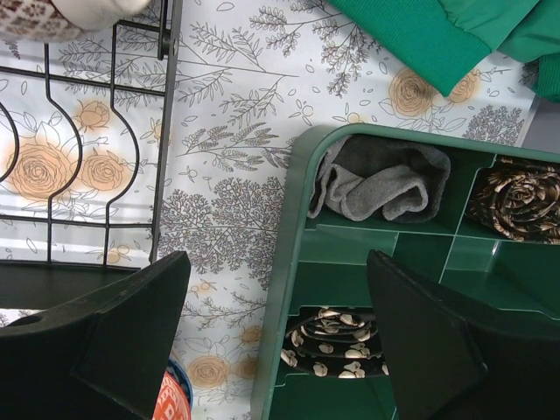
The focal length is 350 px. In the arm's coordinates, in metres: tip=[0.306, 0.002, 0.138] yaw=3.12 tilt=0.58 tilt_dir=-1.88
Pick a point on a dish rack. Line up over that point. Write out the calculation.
Dish rack: at (38, 284)
Going straight down, the gripper lands at: (249, 188)
Offset right in the picture: about -0.147 m
Offset up in the picture: about -0.051 m
Picture right, in the arm's axes = (cos(yaw), sin(yaw)) = (cos(3.12), sin(3.12)) = (-1.000, 0.022)
Picture up, in the arm's axes = (-sin(yaw), cos(yaw)) = (-0.022, -1.000)
Move = offset right * picture right + offset up * picture up = -0.147 * (-1.000, 0.022) + (-0.051) * (-0.022, -1.000) = (0.148, 0.048) m
Target = tip + move = (0.306, 0.002) + (0.148, 0.048) = (0.454, 0.050) m
Length of the move = sqrt(0.148^2 + 0.048^2) = 0.156 m
Lined up before moving (within 0.02 m)? 0.156 >= 0.02, so no
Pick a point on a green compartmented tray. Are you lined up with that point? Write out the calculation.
Green compartmented tray: at (321, 251)
Going straight down, the gripper lands at: (249, 188)
Offset right in the picture: about 0.060 m
Offset up in the picture: about -0.059 m
Picture right, in the arm's axes = (cos(yaw), sin(yaw)) = (cos(3.12), sin(3.12)) = (-1.000, 0.022)
Picture up, in the arm's axes = (-sin(yaw), cos(yaw)) = (-0.022, -1.000)
Move = offset right * picture right + offset up * picture up = 0.060 * (-1.000, 0.022) + (-0.059) * (-0.022, -1.000) = (-0.059, 0.060) m
Target = tip + move = (0.306, 0.002) + (-0.059, 0.060) = (0.247, 0.062) m
Length of the move = sqrt((-0.059)^2 + 0.060^2) = 0.084 m
Lined up (within 0.02 m)? 0.084 >= 0.02, so no
